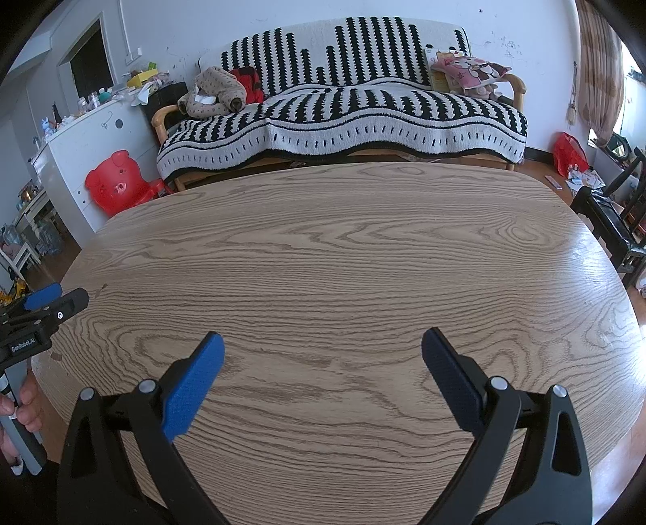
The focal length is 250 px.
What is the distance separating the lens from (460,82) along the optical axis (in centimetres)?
73.1

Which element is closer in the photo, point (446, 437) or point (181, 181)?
point (446, 437)

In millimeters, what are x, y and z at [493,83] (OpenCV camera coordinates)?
(751, -794, 670)

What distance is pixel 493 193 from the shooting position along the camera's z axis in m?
0.330

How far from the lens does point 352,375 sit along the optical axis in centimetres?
18.8

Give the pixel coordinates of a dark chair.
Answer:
(610, 218)

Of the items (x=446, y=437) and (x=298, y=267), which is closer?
(x=446, y=437)

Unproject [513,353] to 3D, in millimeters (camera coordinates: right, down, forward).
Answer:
(175, 82, 168)

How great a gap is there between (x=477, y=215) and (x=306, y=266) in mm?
249

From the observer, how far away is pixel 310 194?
0.381m

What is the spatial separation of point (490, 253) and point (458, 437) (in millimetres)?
211

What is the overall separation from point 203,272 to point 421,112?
2.770 feet

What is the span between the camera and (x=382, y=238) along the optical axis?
0.293 metres

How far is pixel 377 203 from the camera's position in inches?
13.45

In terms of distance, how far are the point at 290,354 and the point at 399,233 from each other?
19.1cm

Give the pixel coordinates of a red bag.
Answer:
(569, 154)

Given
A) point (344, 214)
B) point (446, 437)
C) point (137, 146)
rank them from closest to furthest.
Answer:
point (446, 437)
point (344, 214)
point (137, 146)

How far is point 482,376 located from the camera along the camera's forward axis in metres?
0.065

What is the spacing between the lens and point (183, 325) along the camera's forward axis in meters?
0.243
